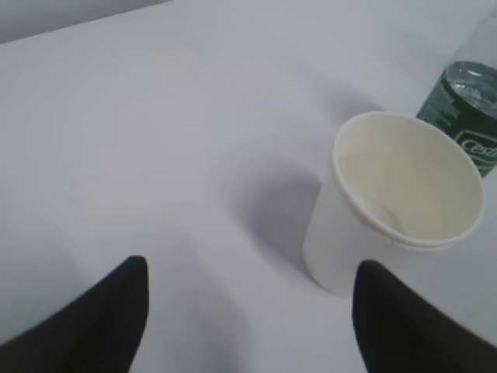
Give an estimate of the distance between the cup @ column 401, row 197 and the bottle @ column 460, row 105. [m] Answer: Roughly 0.070 m.
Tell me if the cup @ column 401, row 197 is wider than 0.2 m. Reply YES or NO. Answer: NO.
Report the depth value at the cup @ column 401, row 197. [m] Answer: Roughly 0.218 m.
